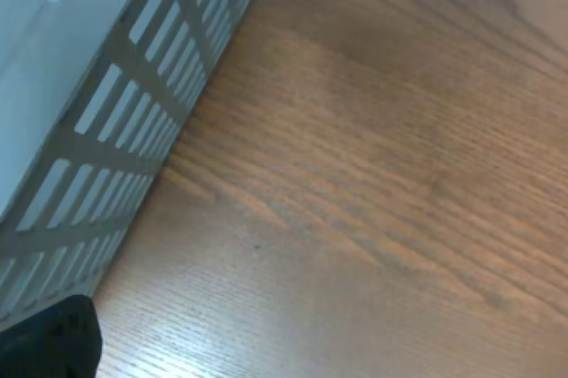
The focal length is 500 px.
1. What is the distance that the fingertips are from the grey slotted basket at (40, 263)?
15.0 cm.
